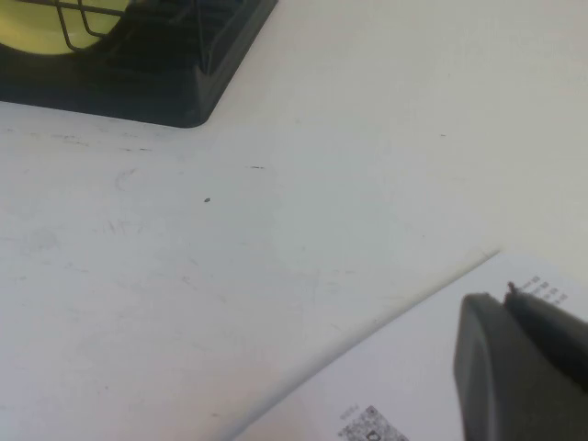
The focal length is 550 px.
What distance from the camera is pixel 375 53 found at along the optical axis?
506 mm

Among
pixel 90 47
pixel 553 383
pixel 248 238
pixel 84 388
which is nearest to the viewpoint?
pixel 553 383

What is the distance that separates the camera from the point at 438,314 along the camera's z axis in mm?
278

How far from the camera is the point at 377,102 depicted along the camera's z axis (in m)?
0.439

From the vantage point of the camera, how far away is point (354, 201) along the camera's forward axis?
1.131ft

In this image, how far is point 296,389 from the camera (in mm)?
243

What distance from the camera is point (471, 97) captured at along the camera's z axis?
0.449 meters

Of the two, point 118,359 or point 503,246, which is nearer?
point 118,359

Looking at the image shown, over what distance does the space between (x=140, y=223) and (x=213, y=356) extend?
0.343 ft

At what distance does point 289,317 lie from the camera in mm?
275

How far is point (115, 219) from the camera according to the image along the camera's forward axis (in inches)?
12.81

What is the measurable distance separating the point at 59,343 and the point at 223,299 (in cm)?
7.8

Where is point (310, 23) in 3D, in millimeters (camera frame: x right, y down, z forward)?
(24, -202, 552)

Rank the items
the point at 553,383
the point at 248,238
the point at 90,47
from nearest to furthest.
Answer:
1. the point at 553,383
2. the point at 248,238
3. the point at 90,47

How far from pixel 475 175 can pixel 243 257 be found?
170 mm

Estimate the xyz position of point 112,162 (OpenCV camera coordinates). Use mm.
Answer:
(-115, -43, 367)

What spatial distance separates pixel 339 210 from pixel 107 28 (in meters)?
0.229

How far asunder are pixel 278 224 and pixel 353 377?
0.360 feet

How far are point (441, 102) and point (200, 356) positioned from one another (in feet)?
0.965

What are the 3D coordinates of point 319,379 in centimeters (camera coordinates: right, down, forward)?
(1.4, 6.8, 24.6)

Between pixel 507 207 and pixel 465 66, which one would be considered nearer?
pixel 507 207

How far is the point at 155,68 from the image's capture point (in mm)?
388
